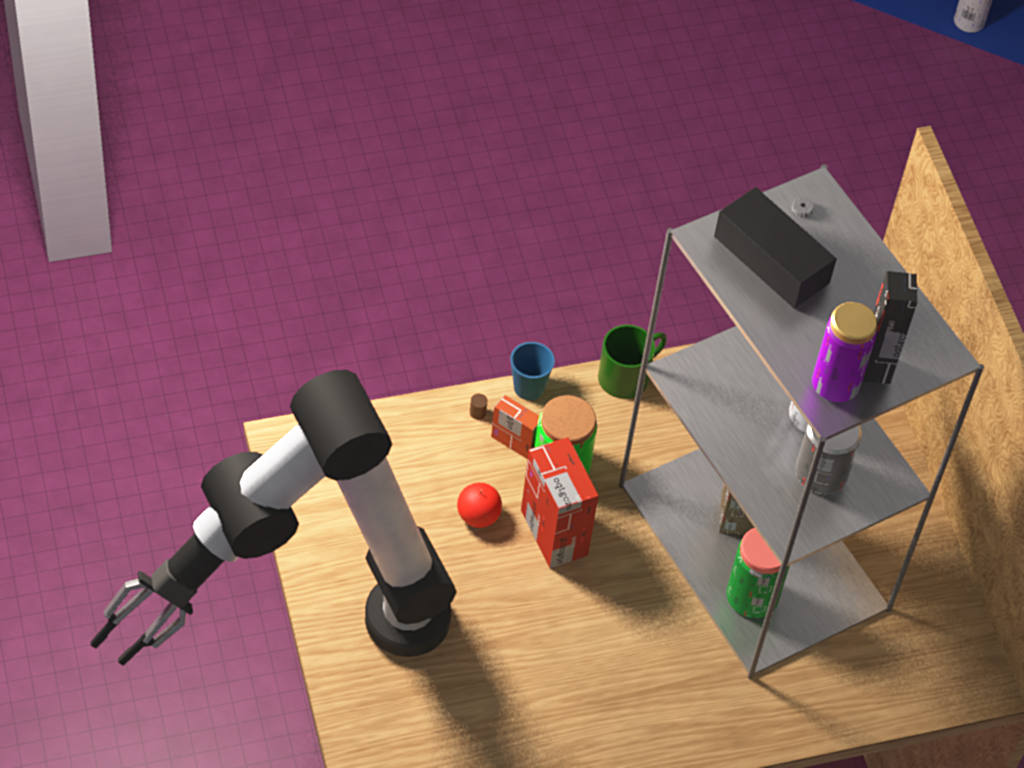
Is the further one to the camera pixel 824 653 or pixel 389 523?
pixel 824 653

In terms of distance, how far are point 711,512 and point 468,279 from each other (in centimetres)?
130.4

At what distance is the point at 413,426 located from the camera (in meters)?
3.971

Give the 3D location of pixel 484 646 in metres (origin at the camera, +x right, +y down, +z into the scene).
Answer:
(-0.040, 0.381, 3.762)

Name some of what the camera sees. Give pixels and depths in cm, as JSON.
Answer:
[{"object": "box", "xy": [559, 502], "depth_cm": 371.2}]

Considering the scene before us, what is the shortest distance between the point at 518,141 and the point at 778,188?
73.82 inches

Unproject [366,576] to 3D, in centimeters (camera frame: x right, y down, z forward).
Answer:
(-21.4, 28.4, 381.5)

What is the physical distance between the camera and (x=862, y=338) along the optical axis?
3.163 m

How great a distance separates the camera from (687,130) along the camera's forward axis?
17.537ft

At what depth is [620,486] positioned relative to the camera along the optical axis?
392.9 centimetres

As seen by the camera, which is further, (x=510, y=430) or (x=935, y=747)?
(x=935, y=747)

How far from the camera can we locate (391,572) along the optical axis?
357.9 centimetres

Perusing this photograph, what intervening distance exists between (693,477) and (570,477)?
0.282 metres

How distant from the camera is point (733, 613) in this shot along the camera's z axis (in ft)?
12.509

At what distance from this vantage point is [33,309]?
16.329ft

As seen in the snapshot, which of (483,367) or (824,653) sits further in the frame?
(483,367)

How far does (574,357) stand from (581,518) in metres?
1.268

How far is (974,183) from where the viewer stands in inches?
209.34
